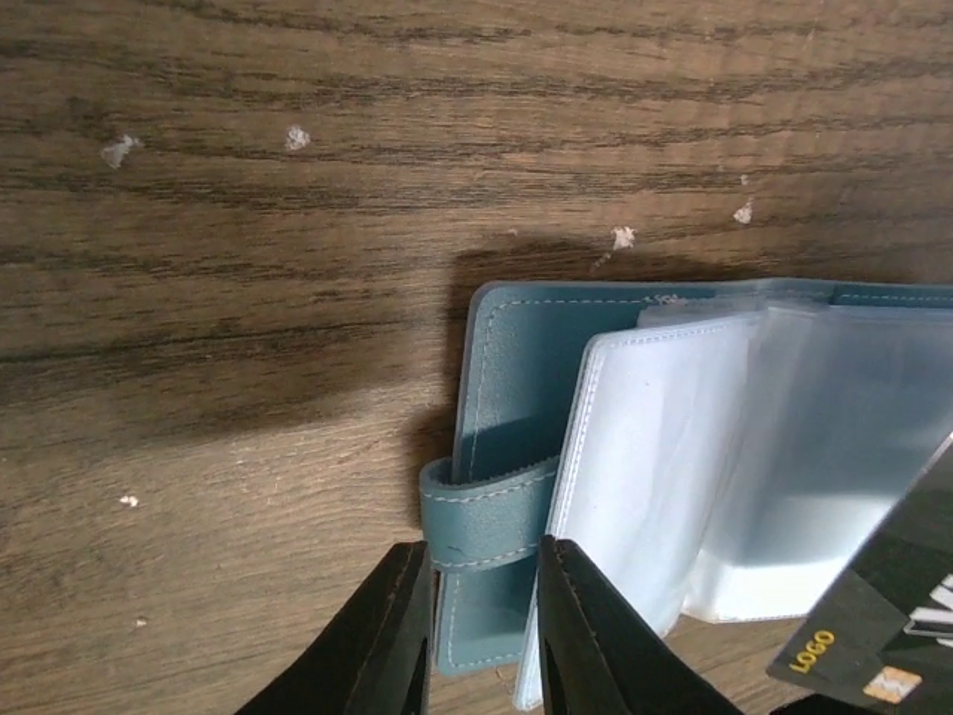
Reading the objects left to right like words in a sentence, does the little teal strap seen at <484, 525> come before or after the black Vip card seen at <871, 648>? -> before
Coming at the black Vip card seen at <871, 648> from the side nearest the gripper: is that from the left or right in the image? -> left
